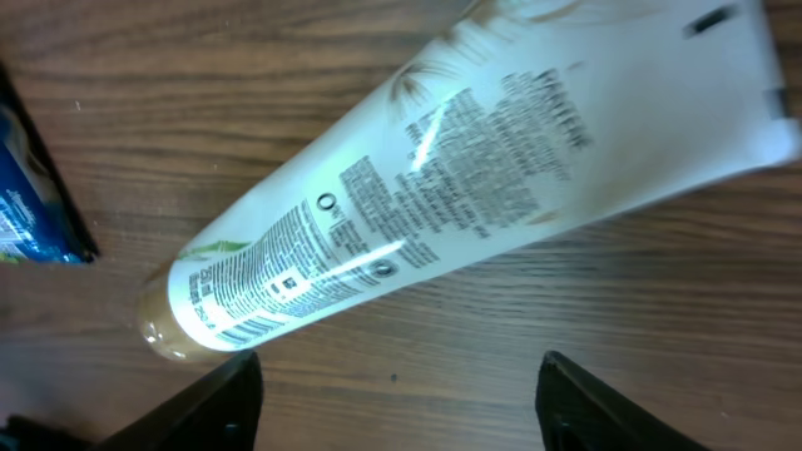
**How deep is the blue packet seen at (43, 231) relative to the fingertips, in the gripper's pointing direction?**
11.0 cm

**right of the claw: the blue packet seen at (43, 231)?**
no

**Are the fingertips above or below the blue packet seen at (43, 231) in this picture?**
below

